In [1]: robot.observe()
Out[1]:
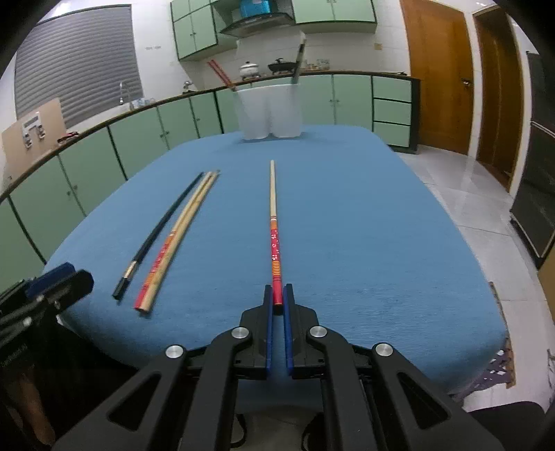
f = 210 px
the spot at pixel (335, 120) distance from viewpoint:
1786 mm.
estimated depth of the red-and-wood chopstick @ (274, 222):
183 mm.
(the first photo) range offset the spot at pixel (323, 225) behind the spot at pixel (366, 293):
58 mm.
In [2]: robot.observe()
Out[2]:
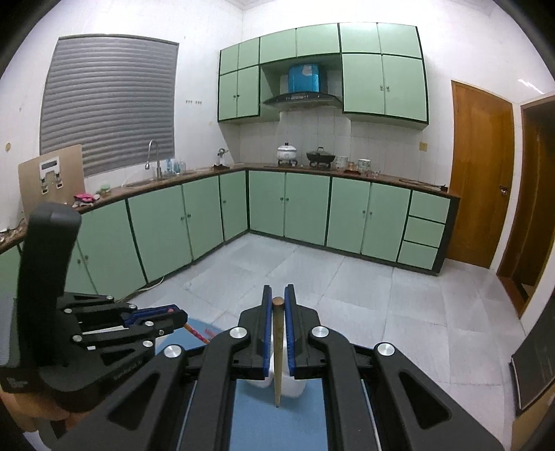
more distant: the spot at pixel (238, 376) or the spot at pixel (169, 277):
The spot at pixel (169, 277).
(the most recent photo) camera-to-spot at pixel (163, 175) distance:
1812 mm.
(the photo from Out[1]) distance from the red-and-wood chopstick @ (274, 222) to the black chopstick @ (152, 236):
129 mm.
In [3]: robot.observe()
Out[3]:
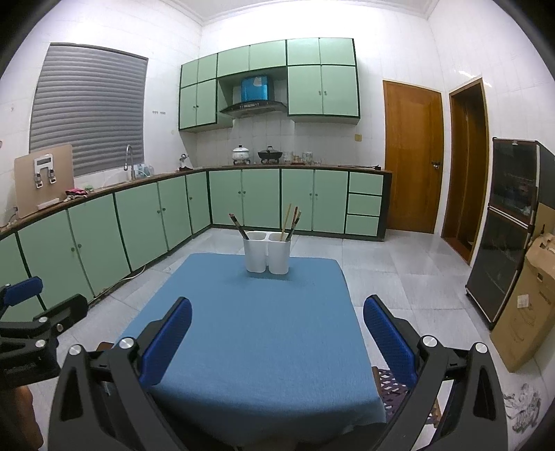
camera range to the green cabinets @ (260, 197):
2422 mm.
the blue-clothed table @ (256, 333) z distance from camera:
452 mm.
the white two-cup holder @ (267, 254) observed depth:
686 mm.
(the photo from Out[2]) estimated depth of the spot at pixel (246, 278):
1680 mm.
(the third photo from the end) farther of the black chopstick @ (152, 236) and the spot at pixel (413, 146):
The spot at pixel (413, 146).
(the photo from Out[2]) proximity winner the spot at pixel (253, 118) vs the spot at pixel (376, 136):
The spot at pixel (376, 136).
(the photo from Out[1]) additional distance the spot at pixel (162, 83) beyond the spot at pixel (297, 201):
1540 mm.
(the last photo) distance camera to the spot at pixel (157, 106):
1982 mm.
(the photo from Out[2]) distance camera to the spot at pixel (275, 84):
2114 mm.
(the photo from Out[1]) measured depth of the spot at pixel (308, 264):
147 mm.
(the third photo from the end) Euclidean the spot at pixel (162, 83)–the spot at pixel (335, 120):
2034 mm.
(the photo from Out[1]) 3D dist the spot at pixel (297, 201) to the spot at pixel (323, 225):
47 mm.
